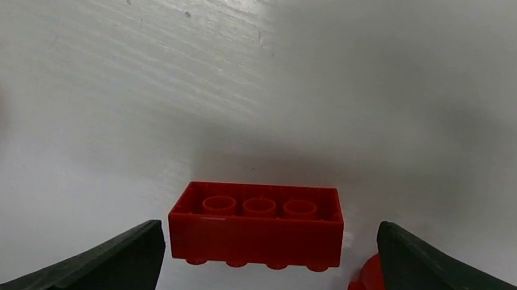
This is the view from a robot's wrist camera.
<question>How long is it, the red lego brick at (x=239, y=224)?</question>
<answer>2.5 in.</answer>
